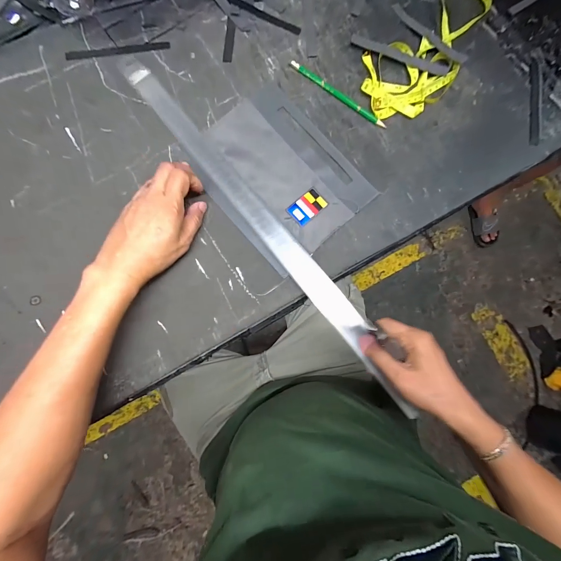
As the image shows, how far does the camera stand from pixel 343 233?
36.8 centimetres

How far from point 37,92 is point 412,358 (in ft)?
1.948

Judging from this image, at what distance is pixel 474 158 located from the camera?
402 mm

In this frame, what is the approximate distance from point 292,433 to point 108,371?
232mm

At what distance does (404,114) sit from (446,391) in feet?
1.218

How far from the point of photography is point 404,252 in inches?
50.87

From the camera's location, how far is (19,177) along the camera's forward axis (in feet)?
1.195

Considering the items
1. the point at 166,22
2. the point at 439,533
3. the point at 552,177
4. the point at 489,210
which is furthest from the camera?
the point at 552,177

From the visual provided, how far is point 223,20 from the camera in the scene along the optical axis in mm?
407

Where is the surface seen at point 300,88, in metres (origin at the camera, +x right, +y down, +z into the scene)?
(0.028, -0.278, 0.397)

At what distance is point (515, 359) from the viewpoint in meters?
1.268

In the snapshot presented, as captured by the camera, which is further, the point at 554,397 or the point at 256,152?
the point at 554,397

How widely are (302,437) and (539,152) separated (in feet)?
1.718

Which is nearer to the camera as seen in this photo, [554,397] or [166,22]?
[166,22]

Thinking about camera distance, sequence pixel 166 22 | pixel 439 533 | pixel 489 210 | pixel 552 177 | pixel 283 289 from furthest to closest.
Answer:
pixel 552 177 → pixel 489 210 → pixel 166 22 → pixel 283 289 → pixel 439 533

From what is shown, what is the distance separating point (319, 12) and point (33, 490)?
2.171ft

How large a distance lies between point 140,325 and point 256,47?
425mm

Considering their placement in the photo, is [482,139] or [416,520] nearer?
[416,520]

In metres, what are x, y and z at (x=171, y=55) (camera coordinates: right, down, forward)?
(-0.157, -0.324, 0.396)

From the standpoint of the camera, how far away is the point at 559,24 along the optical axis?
46.2 cm

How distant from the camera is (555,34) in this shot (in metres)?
0.461

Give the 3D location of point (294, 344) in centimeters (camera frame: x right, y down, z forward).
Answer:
(2.7, 12.7, 54.3)

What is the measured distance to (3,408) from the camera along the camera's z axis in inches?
9.25
